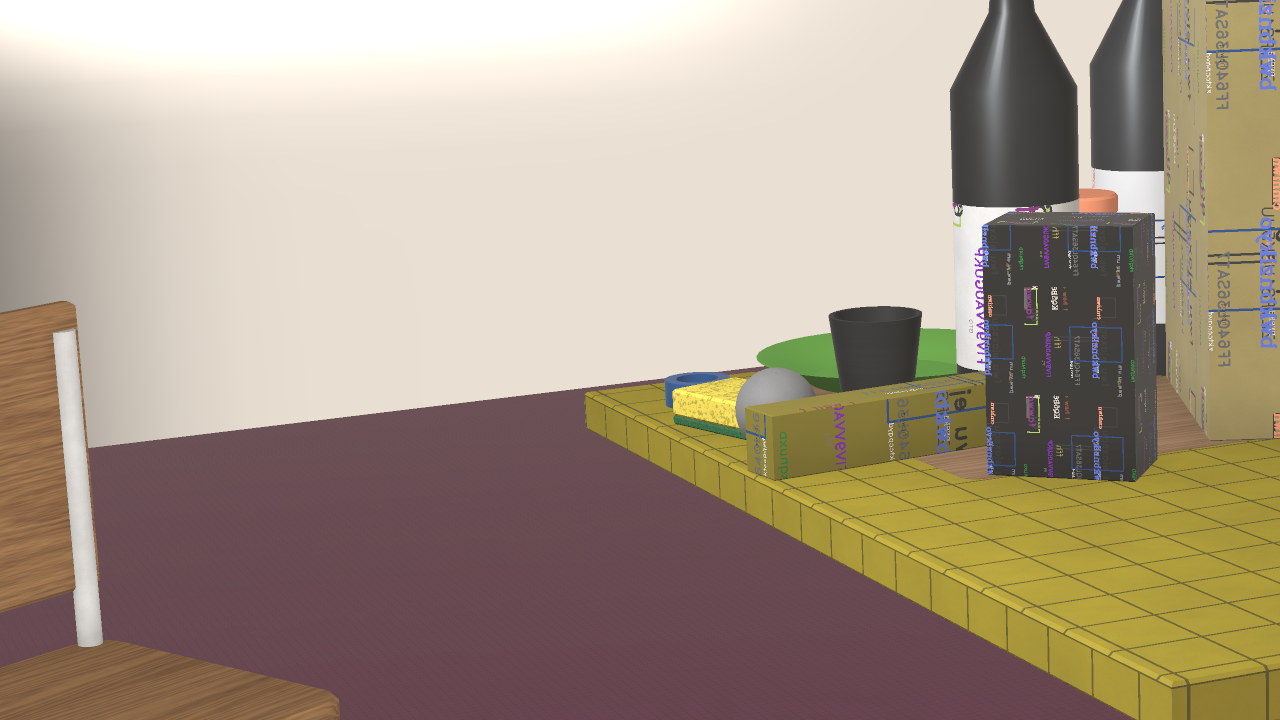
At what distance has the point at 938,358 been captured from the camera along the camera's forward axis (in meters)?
2.069

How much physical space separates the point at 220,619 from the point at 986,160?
314.7 centimetres

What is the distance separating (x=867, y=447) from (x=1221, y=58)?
1.124 feet

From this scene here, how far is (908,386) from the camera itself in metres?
1.776

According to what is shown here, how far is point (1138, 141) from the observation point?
195.8 centimetres

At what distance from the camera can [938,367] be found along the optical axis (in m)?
2.040

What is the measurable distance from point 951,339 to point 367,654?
2542mm

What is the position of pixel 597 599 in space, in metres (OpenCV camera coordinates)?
(-0.076, 0.431, 4.740)

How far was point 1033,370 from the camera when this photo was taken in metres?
1.675

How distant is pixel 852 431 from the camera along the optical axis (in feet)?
5.687

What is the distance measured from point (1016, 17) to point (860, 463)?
32.9 cm

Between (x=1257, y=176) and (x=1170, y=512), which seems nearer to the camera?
(x=1170, y=512)

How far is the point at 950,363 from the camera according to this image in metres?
2.054

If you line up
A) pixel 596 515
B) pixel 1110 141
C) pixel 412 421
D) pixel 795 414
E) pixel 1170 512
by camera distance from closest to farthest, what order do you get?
pixel 1170 512 → pixel 795 414 → pixel 1110 141 → pixel 596 515 → pixel 412 421

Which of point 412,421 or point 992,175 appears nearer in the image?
point 992,175

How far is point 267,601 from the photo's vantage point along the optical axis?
190.26 inches

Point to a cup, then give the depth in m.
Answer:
[875,345], 1.844 m

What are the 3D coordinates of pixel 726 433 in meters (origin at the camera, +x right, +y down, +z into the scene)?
(0.061, 0.052, 1.854)
